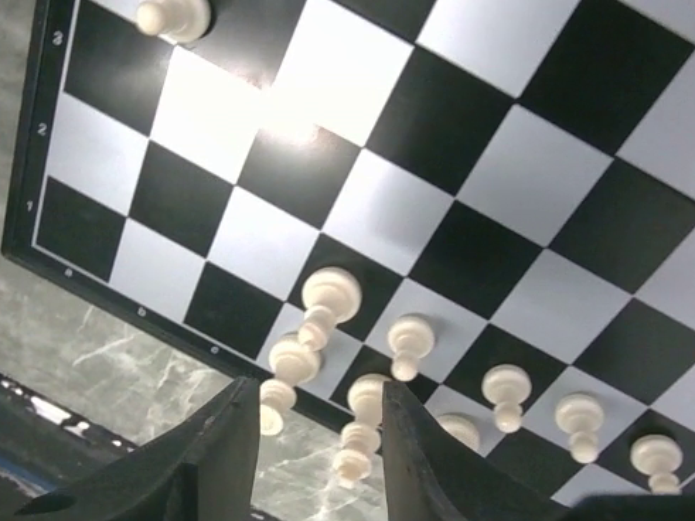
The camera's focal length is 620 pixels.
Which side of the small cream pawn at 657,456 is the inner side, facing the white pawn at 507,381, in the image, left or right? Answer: Left.
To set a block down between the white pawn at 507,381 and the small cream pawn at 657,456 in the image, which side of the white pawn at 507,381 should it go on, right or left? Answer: Right.
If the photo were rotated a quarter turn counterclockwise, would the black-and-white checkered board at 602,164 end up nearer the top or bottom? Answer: Top.
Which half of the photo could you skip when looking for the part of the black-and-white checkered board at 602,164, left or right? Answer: Left.
